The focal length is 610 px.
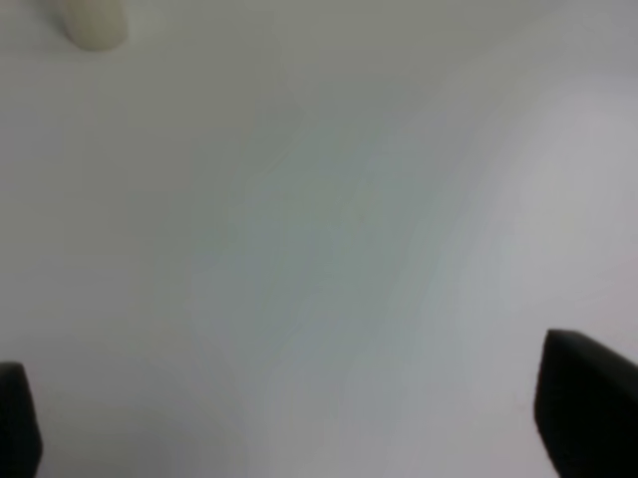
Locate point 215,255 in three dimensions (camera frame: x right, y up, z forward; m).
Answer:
(-0.070, -0.002, 0.393)

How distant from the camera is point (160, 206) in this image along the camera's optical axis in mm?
411

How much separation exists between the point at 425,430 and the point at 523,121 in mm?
260

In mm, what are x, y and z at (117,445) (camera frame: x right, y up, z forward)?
(-110, -103, 327)

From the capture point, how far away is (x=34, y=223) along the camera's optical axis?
398 millimetres

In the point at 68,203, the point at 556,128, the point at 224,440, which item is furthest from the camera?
the point at 556,128

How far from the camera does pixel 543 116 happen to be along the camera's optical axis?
0.48 meters

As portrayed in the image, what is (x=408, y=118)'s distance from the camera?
47.1 centimetres

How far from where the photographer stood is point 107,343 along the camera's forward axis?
1.172 feet

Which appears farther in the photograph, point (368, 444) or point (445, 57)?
point (445, 57)

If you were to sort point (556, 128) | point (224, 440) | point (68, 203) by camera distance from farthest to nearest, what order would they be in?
point (556, 128) > point (68, 203) > point (224, 440)

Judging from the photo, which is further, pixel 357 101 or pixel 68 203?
pixel 357 101

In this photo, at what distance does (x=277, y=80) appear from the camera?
484mm

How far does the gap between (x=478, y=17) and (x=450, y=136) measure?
5.86 inches

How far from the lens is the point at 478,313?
38.3 centimetres

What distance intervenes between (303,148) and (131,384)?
20.4 centimetres

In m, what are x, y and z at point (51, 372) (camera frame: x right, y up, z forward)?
(-0.153, -0.068, 0.346)

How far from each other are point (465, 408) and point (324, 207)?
160 millimetres

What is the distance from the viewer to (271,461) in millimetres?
327

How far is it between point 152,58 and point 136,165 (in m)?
0.11

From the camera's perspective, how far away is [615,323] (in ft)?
1.26

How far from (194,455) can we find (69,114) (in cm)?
27.0

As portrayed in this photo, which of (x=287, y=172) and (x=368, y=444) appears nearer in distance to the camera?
(x=368, y=444)
